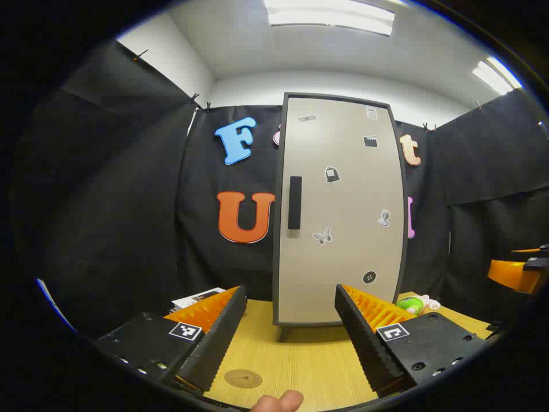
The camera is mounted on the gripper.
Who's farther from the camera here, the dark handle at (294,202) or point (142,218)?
point (142,218)
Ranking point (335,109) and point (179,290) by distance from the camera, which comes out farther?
point (179,290)
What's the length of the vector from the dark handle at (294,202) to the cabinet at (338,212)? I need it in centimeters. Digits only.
11.8
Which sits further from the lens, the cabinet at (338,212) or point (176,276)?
point (176,276)
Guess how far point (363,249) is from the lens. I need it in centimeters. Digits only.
42.9
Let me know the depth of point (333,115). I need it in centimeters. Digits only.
48.1
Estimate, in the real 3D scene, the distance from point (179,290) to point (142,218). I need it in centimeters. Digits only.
49.4
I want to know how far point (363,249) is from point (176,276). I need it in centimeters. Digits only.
94.9
